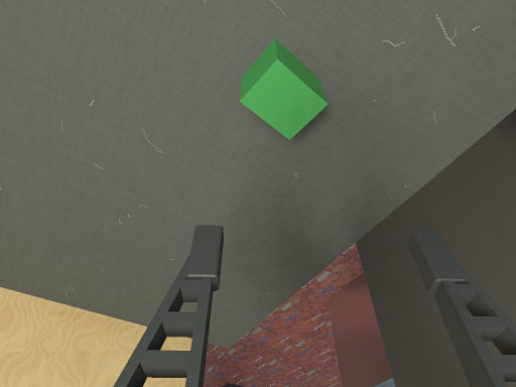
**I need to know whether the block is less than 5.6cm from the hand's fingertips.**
Nope

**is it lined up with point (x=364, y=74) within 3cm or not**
Nope

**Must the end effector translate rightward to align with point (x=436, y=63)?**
Yep

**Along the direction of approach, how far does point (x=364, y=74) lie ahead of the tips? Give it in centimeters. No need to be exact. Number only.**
14

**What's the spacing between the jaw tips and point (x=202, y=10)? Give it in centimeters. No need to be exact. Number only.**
16

